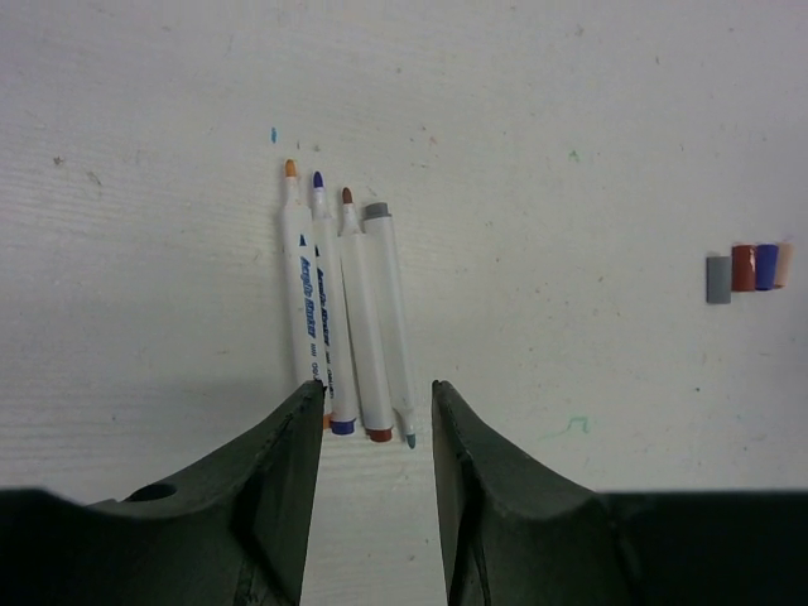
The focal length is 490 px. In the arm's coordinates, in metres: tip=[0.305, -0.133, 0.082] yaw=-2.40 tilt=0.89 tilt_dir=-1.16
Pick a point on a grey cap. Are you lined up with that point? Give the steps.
Grey cap: at (374, 211)
Where the gripper would land, going straight down: (333, 362)
Offset right in the picture ≈ 0.018 m
Offset up in the picture ≈ 0.065 m
Picture right, in the arm's axes = (cos(yaw), sin(yaw)) = (cos(-2.40), sin(-2.40)) = (-0.737, -0.675)
Picture up, in the arm's axes = (-sin(yaw), cos(yaw)) = (0.675, -0.737)
Move = offset right · picture right + offset up · picture up = 0.018 · (-0.737, -0.675) + 0.065 · (0.675, -0.737) = (0.031, -0.060) m
Goal = tip + move = (0.305, -0.133) + (0.031, -0.060) = (0.336, -0.193) m
Distance to move = √(0.031² + (-0.060)²) = 0.068 m
Lined up (within 0.02 m)? 0.068 ≥ 0.02, so no
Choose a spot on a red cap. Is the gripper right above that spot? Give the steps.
Red cap: at (376, 434)
Where the gripper would land, going straight down: (333, 362)
Offset right in the picture ≈ 0.020 m
Offset up in the picture ≈ -0.033 m
Picture right, in the arm's axes = (cos(yaw), sin(yaw)) = (cos(-2.40), sin(-2.40)) = (-0.737, -0.675)
Picture up, in the arm's axes = (-sin(yaw), cos(yaw)) = (0.675, -0.737)
Move = offset right · picture right + offset up · picture up = 0.020 · (-0.737, -0.675) + (-0.033) · (0.675, -0.737) = (-0.037, 0.011) m
Goal = tip + move = (0.305, -0.133) + (-0.037, 0.011) = (0.268, -0.122) m
Distance to move = √((-0.037)² + 0.011²) = 0.039 m
Lined up (within 0.02 m)? 0.039 ≥ 0.02, so no
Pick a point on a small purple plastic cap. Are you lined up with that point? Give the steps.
Small purple plastic cap: at (341, 428)
Where the gripper would land, going straight down: (333, 362)
Offset right in the picture ≈ 0.003 m
Offset up in the picture ≈ -0.029 m
Picture right, in the arm's axes = (cos(yaw), sin(yaw)) = (cos(-2.40), sin(-2.40)) = (-0.737, -0.675)
Picture up, in the arm's axes = (-sin(yaw), cos(yaw)) = (0.675, -0.737)
Move = offset right · picture right + offset up · picture up = 0.003 · (-0.737, -0.675) + (-0.029) · (0.675, -0.737) = (-0.022, 0.019) m
Goal = tip + move = (0.305, -0.133) + (-0.022, 0.019) = (0.283, -0.114) m
Distance to move = √((-0.022)² + 0.019²) = 0.029 m
Lined up (within 0.02 m)? 0.029 ≥ 0.02, so no
